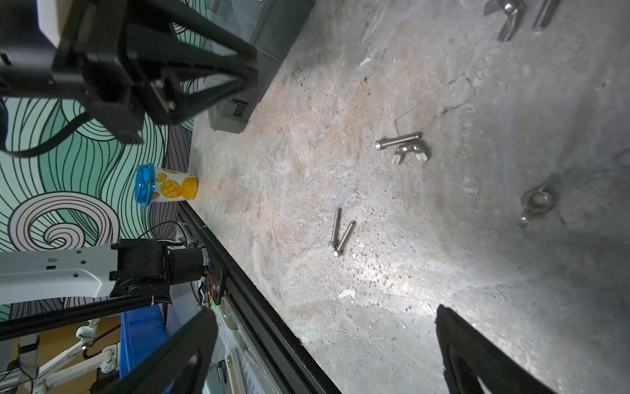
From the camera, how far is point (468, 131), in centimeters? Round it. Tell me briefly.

It's roughly 15 cm from the lens.

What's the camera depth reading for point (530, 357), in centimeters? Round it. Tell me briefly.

Depth: 12 cm.

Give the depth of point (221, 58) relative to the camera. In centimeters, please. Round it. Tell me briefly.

Point (221, 58) sits about 17 cm away.

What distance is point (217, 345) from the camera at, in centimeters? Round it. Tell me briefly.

Approximately 40 cm.

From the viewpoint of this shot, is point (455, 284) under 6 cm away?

No.

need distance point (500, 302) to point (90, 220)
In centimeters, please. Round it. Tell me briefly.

My estimate is 83 cm.

